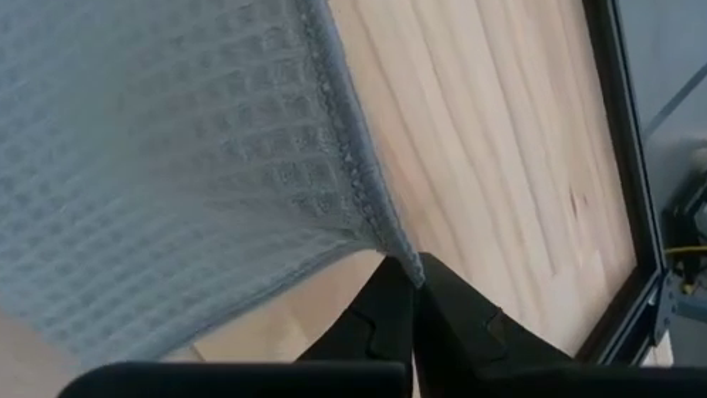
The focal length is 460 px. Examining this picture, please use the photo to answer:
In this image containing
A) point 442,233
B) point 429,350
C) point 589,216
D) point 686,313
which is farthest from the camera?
point 686,313

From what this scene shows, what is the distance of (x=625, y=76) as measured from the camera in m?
0.40

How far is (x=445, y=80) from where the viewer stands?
29.2cm

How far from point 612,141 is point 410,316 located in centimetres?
43.0

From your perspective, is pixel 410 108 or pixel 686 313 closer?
pixel 410 108

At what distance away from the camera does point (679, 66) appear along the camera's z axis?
2309mm

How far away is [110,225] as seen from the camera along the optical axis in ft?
0.53

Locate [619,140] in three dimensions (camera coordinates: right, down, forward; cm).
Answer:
(25.1, -5.5, 42.3)

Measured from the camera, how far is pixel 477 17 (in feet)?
1.00

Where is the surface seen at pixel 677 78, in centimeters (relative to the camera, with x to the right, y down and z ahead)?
(168.5, -62.2, 231.2)

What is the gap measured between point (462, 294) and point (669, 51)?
2.76 metres

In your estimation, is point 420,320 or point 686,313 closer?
point 420,320

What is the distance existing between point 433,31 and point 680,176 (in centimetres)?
276.0

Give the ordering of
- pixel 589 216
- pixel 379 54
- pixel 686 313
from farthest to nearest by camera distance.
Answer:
1. pixel 686 313
2. pixel 589 216
3. pixel 379 54

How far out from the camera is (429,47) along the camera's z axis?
28.2 cm

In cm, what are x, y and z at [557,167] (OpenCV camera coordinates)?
(16.9, -2.6, 37.6)

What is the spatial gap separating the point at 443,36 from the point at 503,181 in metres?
0.12

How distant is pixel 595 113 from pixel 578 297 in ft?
0.55

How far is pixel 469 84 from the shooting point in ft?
1.00

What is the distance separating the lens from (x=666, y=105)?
2263 millimetres

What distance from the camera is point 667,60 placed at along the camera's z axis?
2229 millimetres

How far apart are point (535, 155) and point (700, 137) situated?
2878 millimetres

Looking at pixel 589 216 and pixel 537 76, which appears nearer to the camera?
pixel 537 76
